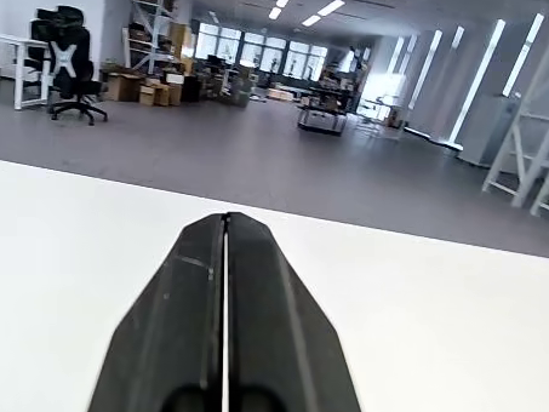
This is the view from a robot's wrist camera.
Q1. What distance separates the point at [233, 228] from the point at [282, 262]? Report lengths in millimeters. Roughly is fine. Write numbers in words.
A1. sixteen millimetres

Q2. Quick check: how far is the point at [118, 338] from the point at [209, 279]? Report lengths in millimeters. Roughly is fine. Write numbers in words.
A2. eighteen millimetres

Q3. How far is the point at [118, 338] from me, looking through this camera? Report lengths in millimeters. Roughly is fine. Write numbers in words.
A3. sixty-one millimetres

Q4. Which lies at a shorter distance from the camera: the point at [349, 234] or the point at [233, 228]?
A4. the point at [233, 228]

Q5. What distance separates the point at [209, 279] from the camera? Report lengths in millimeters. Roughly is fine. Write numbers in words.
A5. sixty-seven millimetres

